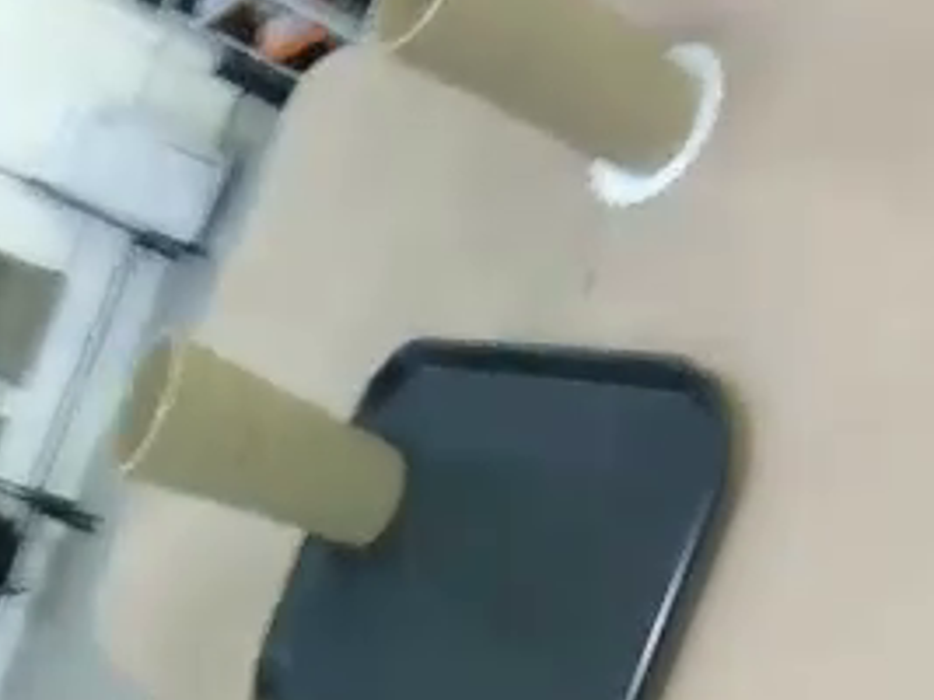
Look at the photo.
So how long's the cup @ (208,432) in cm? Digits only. 17
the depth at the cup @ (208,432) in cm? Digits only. 67
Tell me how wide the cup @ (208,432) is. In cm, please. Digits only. 7
